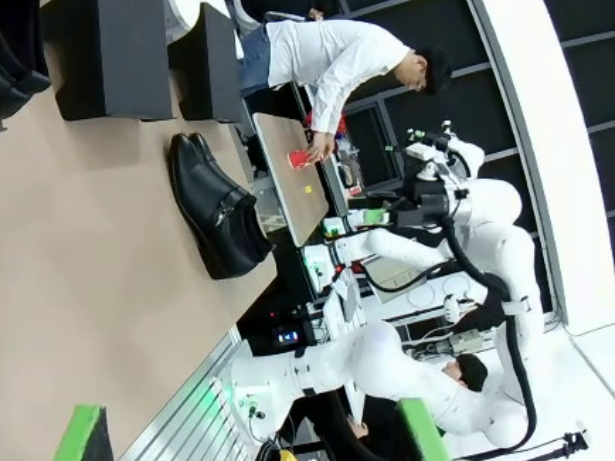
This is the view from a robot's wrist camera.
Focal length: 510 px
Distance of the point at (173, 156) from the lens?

0.85 m

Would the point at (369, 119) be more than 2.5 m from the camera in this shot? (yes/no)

yes

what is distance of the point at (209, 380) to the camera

1.05 m

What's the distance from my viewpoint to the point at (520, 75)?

3.87 m

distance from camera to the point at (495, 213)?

0.96 m

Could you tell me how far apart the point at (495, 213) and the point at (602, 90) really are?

3.67 m

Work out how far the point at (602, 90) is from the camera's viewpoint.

3.72 m

